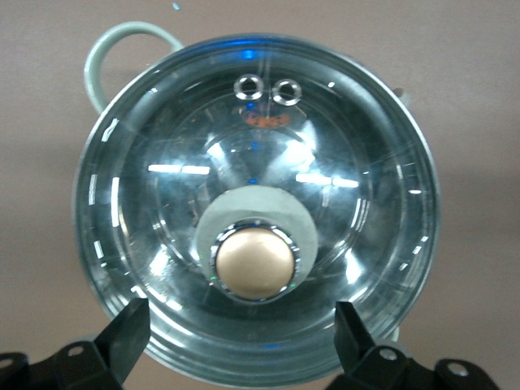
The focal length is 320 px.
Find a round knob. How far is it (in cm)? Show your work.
Position in the image: (254, 262)
Edges: (227, 236), (280, 289)
Span in pixels = √((280 - 227)² + (289 - 236)²) = 75 px
True span ≈ 3.7 cm
Distance = focal length · true span / span in pixels = 320 · 3.7 / 75 = 15.8 cm
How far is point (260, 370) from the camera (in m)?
0.236
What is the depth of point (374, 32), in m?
0.305
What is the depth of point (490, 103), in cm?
32.2
